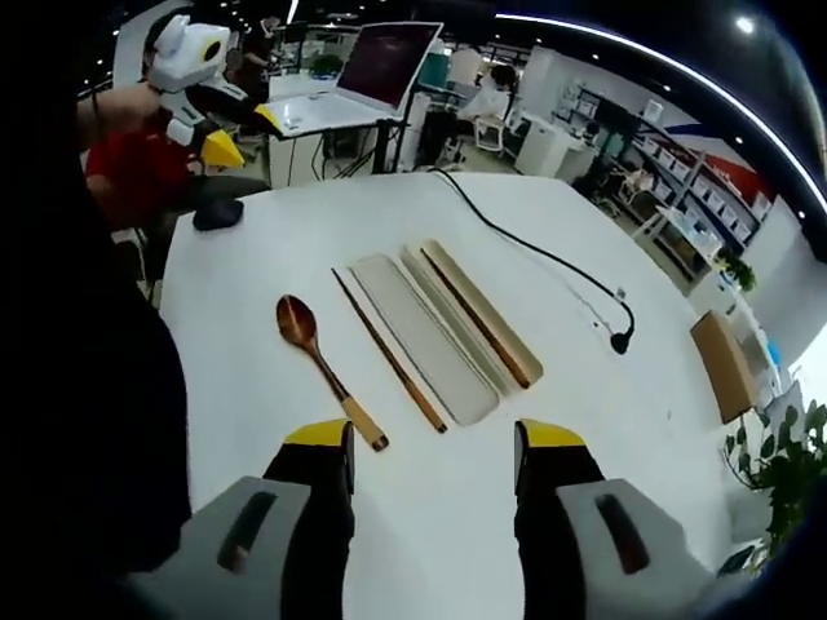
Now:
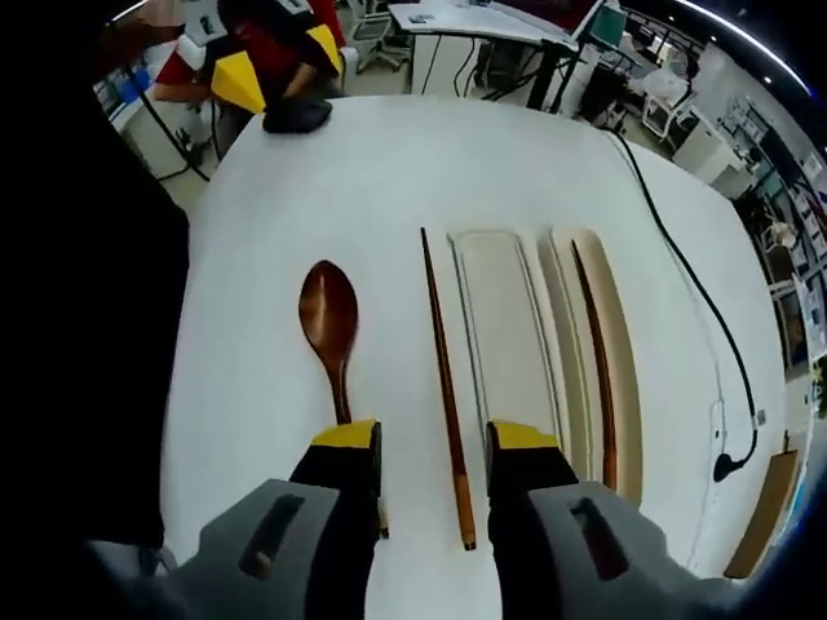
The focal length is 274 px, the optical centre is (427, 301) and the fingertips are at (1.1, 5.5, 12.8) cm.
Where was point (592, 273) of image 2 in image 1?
[439, 261]
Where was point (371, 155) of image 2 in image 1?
[283, 233]
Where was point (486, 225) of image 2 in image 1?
[366, 255]
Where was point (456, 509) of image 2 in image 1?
[418, 406]
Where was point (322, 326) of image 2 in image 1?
[299, 331]
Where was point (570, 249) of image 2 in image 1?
[421, 254]
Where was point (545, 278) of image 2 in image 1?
[411, 273]
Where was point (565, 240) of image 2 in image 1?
[416, 250]
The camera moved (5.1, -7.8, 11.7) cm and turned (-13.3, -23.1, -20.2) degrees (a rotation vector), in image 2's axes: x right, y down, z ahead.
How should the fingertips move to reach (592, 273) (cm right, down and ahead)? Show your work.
Match in image 1: (439, 261)
Lens distortion: significant, but it mostly cancels in the depth
With the camera's turn undone = (439, 261) rotated by (13.3, 23.1, 20.2) degrees = (591, 214)
Disparity in y = 214 − 273 = -59 px
Pixels from centre = 214 − 301 = -87 px
Depth = (focal length × move down − pixels from centre × move ahead) ÷ disparity = (274 × (-7.8) − (-87) × 11.7) ÷ (-59) = (-2137.2 − (-1017.9)) ÷ (-59) = -1119.3 ÷ (-59) = 19.0 cm
Right of the camera ≈ 13.1 cm
Down from the camera ≈ -2.3 cm
From the fingertips = (right, down, depth) − fingertips = (13.1, -2.3, 19.0) − (1.1, 5.5, 12.8) = (12.0, -7.8, 6.2) cm
Is that point where the fingertips would close? no
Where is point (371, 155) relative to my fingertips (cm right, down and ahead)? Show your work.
Match in image 1: (283, 233)
Lens distortion: too large to triangulate
Depth by eye ≈ 24.1 cm
Right of the camera ≈ -5.6 cm
Down from the camera ≈ -14.5 cm
From the fingertips = (right, down, depth) − fingertips = (-5.6, -14.5, 24.1) − (1.1, 5.5, 12.8) = (-6.7, -20.0, 11.3) cm
Is that point where the fingertips would close? no
